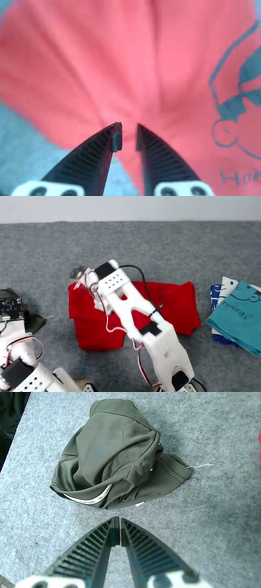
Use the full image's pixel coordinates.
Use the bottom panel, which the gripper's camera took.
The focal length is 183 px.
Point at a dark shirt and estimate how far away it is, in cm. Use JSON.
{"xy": [114, 453], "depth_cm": 19.4}
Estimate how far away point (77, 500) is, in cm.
23.1
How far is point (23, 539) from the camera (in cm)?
32.2
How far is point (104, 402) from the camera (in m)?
0.235
